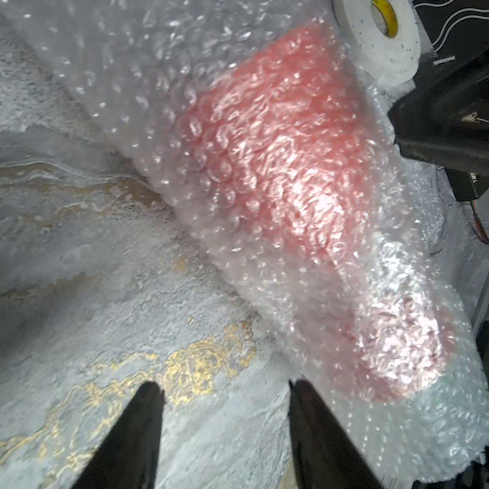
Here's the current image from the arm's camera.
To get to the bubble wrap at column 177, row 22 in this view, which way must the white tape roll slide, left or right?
left

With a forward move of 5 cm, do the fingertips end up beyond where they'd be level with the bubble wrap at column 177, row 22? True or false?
False.

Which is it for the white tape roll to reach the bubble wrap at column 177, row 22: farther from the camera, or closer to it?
closer

